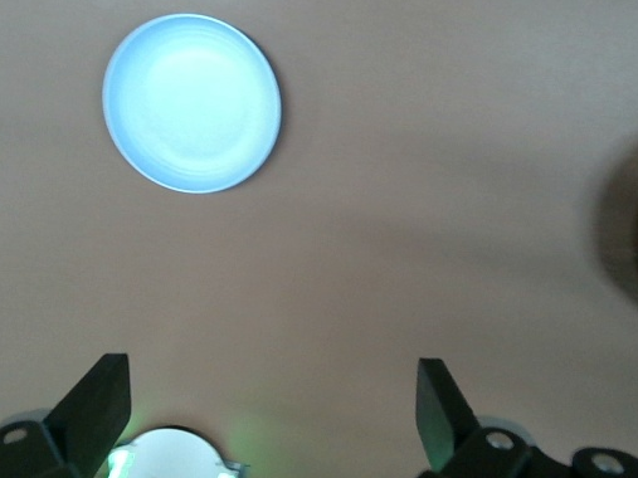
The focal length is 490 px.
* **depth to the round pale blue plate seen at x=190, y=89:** 56.2 cm
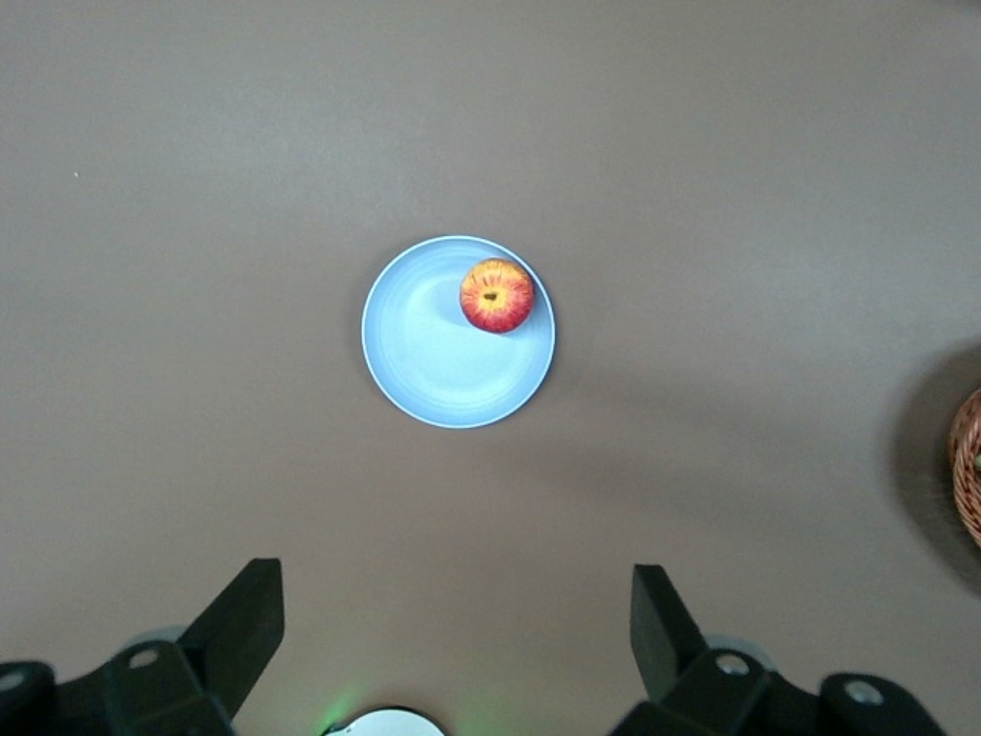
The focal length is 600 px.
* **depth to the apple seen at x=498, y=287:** 56.5 cm
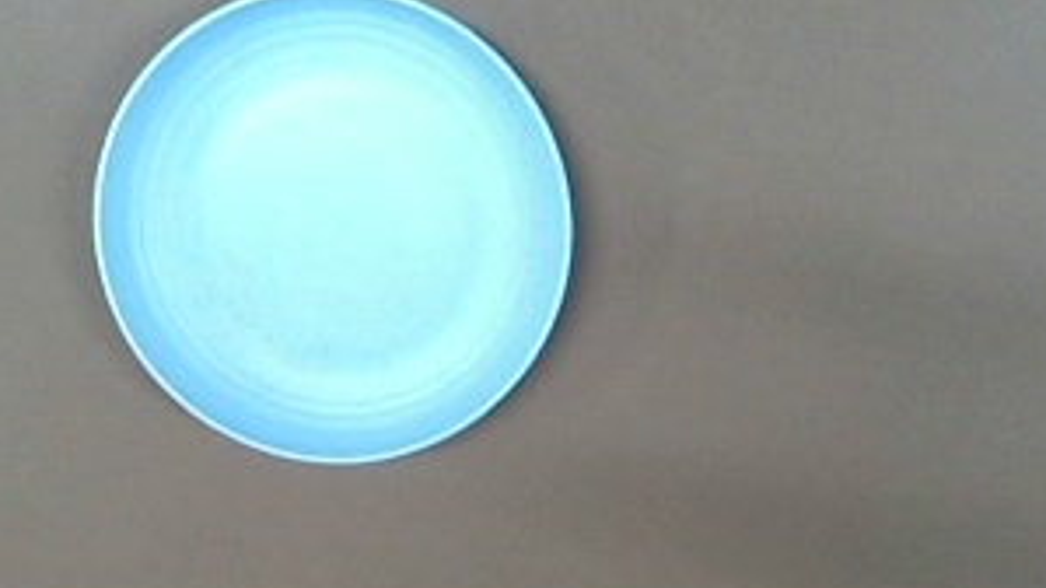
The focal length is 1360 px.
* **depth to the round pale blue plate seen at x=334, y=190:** 57.8 cm
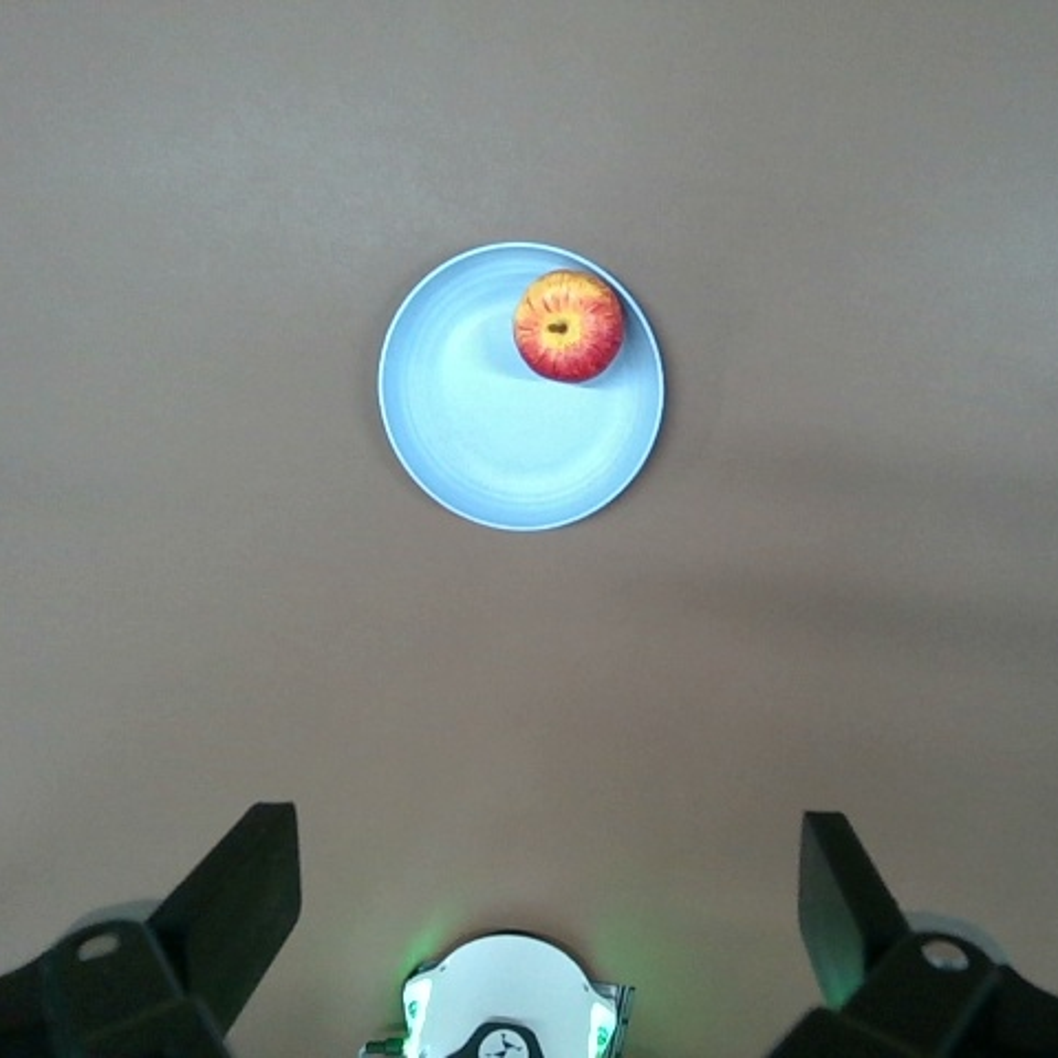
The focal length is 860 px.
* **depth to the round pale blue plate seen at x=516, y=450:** 62.7 cm
